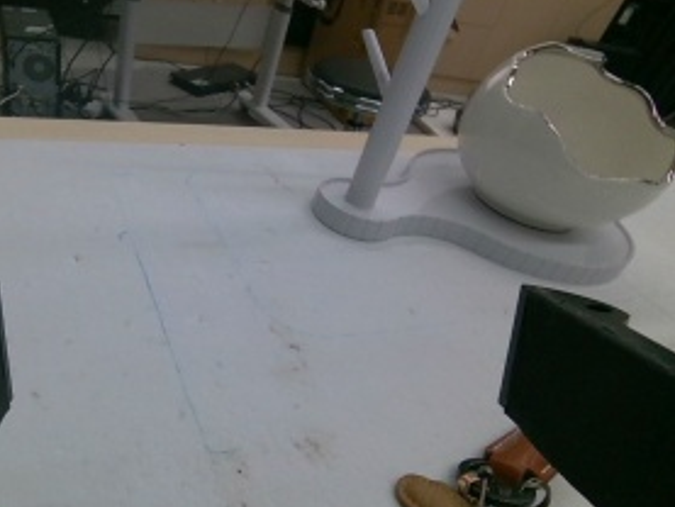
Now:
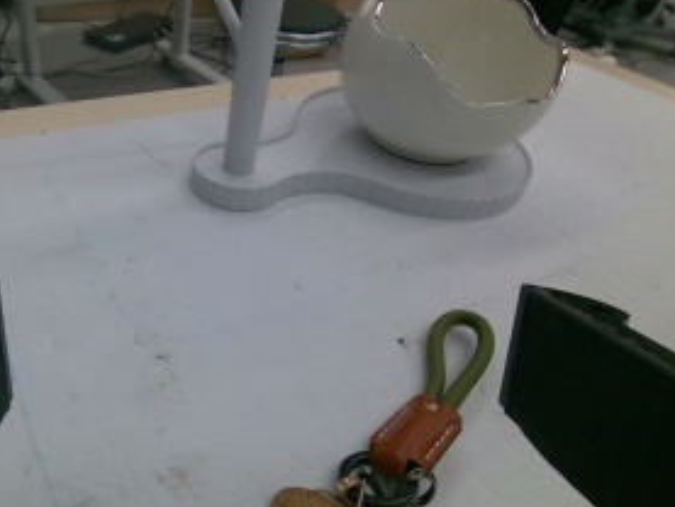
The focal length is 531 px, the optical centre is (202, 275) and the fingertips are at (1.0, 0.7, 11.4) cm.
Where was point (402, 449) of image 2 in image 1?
[521, 459]
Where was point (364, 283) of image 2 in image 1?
[472, 320]
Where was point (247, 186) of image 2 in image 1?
[369, 218]
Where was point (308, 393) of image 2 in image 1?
[425, 401]
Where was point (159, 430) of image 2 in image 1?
[294, 405]
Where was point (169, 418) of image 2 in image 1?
[302, 397]
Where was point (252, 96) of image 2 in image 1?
[388, 140]
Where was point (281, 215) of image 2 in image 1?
[395, 249]
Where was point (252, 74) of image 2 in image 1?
[393, 120]
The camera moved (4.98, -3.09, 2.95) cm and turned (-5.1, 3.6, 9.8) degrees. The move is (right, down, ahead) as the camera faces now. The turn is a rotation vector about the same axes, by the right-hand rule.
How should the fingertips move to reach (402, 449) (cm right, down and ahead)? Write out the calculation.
Same point in image 1: (521, 459)
Lens distortion: small
With the camera's turn undone = (521, 459) rotated by (5.1, -3.6, -9.8) degrees = (492, 352)
Shift in y = 352 − 449 = -97 px
Pixels from centre = 352 − 275 = 77 px
Depth = (focal length × move down − pixels from centre × move ahead) / shift = (531 × (-3.09) − 77 × 2.95) / (-97) = (-1640.79 − 227.15) / (-97) = -1867.94 / (-97) = 19.3 cm
Right of the camera = (x − centre x) × depth / focal length = (402 − 202) × 19.3 / 531 = 7.3 cm
Down from the camera = (y − centre y) × depth / focal length = (449 − 275) × 19.3 / 531 = 6.3 cm
From the fingertips = (right, down, depth) − fingertips = (7.3, 6.3, 19.3) − (1.0, 0.7, 11.4) = (6.3, 5.6, 7.9) cm
Between the fingers? no
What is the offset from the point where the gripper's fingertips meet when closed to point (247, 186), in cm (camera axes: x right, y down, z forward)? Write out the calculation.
Same point in image 1: (369, 218)
Lens distortion: small
With the camera's turn undone = (369, 218) rotated by (5.1, -3.6, -9.8) degrees = (319, 146)
Shift in x = 319 − 247 = 72 px
Pixels from centre = 319 − 202 = 117 px
Depth = (focal length × move right − pixels from centre × move ahead) / shift = (531 × 4.98 − 117 × 2.95) / 72 = (2644.38 − 345.15) / 72 = 2299.23 / 72 = 31.9 cm
Right of the camera = (x − centre x) × depth / focal length = (247 − 202) × 31.9 / 531 = 2.7 cm
Down from the camera = (y − centre y) × depth / focal length = (186 − 275) × 31.9 / 531 = -5.3 cm
From the fingertips = (right, down, depth) − fingertips = (2.7, -5.3, 31.9) − (1.0, 0.7, 11.4) = (1.7, -6.0, 20.5) cm
Between the fingers? no
